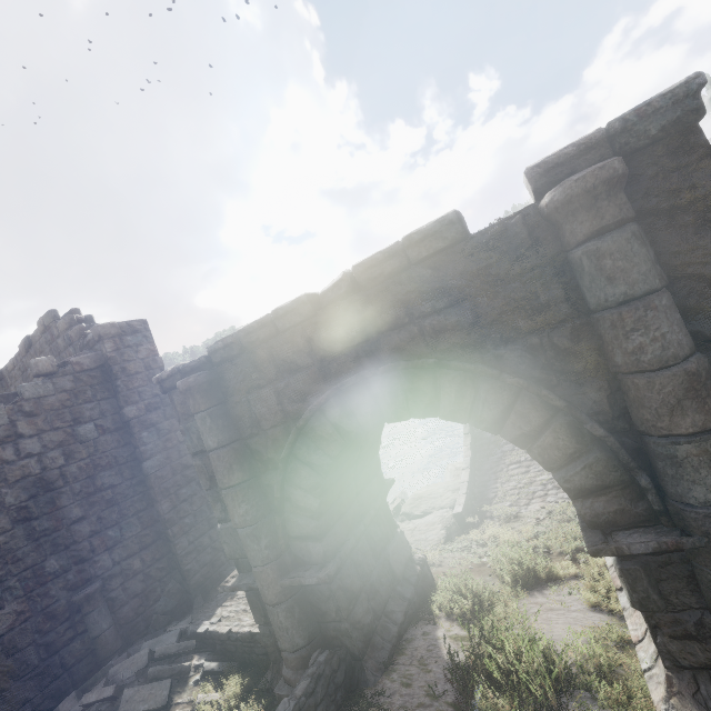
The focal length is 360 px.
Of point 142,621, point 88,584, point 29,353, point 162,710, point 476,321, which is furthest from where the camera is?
point 29,353

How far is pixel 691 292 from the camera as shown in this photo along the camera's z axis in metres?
3.15

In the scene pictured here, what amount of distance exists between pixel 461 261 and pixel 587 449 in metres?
2.38

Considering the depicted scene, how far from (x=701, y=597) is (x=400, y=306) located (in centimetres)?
419

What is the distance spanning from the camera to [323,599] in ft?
17.9

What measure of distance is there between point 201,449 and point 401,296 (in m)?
4.36

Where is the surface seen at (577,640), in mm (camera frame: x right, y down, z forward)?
(2898, 3726, 4648)

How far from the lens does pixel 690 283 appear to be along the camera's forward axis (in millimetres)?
3150

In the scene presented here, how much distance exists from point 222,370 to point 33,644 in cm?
654

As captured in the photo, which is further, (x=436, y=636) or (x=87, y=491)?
(x=87, y=491)

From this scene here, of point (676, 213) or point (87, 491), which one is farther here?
point (87, 491)

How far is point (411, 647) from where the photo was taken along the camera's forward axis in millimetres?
5738

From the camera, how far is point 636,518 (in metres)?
3.58

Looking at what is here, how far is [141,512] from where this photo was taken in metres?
8.71

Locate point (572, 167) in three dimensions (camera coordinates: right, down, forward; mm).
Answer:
(2054, -1780, 3361)

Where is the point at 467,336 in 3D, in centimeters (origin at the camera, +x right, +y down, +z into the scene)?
(126, -22, 403)

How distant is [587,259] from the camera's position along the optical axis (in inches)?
129

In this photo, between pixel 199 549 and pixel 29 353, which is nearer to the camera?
pixel 199 549

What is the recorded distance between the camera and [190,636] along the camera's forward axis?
23.7 feet

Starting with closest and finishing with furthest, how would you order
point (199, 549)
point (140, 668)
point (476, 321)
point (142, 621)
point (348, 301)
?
point (476, 321) → point (348, 301) → point (140, 668) → point (142, 621) → point (199, 549)

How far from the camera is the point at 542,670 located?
13.1 feet

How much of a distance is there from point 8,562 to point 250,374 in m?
6.32

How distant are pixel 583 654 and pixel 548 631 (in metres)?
0.96
